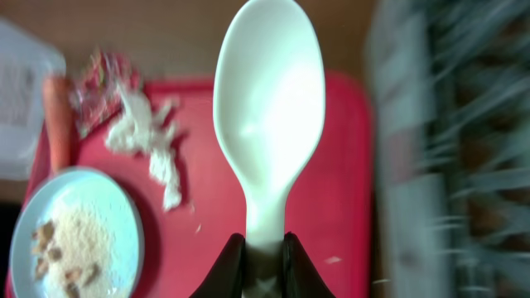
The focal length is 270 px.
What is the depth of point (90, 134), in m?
0.345
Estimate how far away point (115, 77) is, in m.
0.314
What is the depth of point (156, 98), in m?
0.326
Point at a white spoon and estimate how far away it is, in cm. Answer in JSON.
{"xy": [269, 108], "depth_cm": 11.1}
